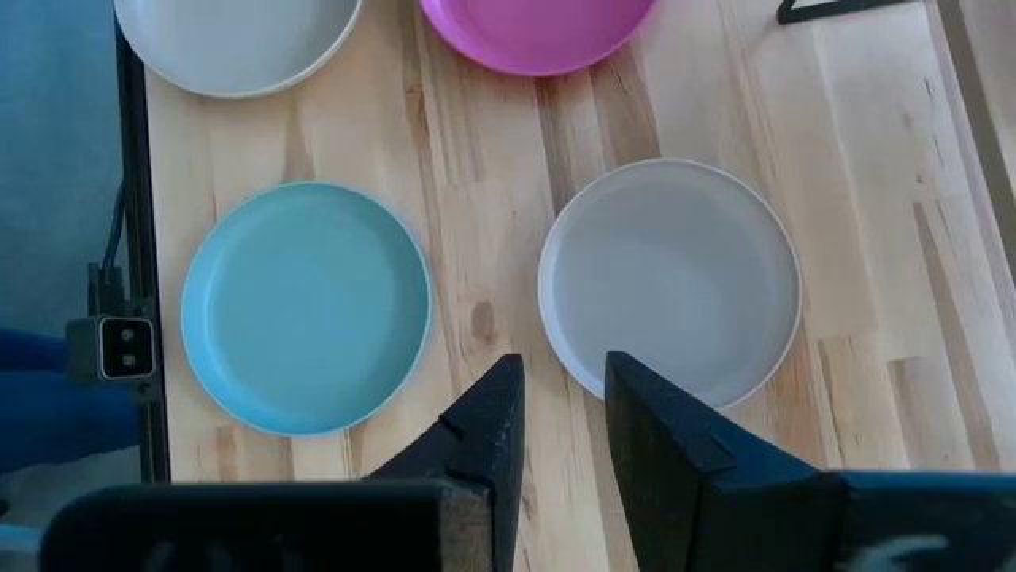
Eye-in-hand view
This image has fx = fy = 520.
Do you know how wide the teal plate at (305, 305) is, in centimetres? 19 cm
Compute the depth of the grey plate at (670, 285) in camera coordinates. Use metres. 0.39 m
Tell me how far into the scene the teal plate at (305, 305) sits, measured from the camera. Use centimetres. 39 cm
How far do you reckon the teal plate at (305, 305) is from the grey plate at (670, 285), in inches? 11 in
